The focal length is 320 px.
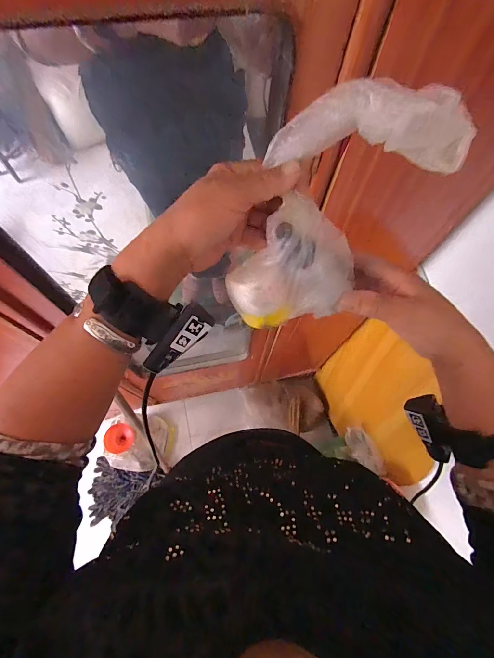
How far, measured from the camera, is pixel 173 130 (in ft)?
2.465

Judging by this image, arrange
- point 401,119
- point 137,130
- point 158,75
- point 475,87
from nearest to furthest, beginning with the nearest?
point 401,119 → point 475,87 → point 158,75 → point 137,130

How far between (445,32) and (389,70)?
0.180ft

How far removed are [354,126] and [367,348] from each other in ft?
3.620

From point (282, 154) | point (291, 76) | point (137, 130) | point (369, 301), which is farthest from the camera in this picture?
point (137, 130)

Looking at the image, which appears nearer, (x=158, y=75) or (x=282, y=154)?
(x=282, y=154)

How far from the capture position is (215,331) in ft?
3.912

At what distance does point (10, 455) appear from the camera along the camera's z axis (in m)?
0.230

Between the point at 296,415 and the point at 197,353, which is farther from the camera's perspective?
the point at 296,415

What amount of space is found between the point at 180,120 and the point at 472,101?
1.921ft

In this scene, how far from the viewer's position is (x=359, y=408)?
1.329 meters

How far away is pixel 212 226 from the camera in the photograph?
0.250 m

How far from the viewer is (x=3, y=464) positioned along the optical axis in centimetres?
22.7

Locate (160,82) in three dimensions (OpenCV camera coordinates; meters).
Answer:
(-0.183, -0.520, 0.675)

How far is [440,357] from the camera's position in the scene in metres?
0.295

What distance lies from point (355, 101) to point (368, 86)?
0.011m

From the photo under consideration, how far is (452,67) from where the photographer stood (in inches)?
13.45

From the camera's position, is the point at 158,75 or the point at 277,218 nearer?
the point at 277,218

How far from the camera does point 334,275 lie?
0.286m

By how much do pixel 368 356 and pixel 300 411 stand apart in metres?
0.588

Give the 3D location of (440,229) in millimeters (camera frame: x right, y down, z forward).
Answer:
(383, -196, 633)

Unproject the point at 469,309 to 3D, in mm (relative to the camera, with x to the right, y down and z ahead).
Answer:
(511, -45, 736)

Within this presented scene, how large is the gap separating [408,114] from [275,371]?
5.038ft
